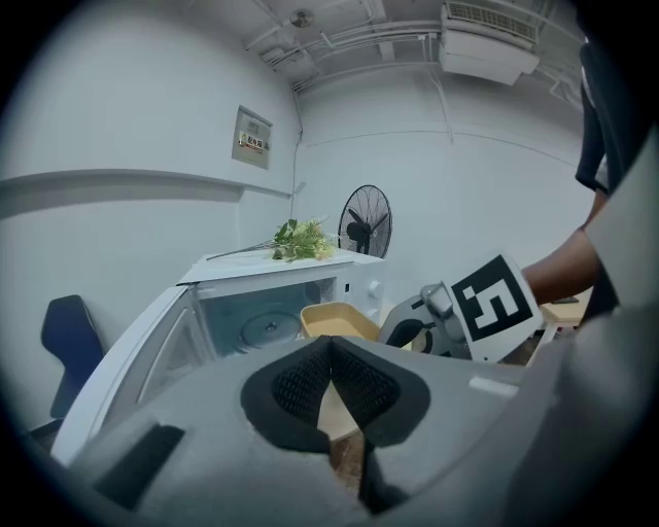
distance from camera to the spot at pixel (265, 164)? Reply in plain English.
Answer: About 140 centimeters from the camera.
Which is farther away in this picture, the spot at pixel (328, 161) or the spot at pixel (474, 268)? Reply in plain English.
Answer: the spot at pixel (328, 161)
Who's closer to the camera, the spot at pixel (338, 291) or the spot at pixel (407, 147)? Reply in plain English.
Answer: The nearer one is the spot at pixel (338, 291).
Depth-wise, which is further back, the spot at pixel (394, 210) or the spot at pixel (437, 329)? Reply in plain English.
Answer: Farther: the spot at pixel (394, 210)
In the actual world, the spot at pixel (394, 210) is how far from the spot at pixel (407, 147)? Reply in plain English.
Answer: About 70 centimeters apart.
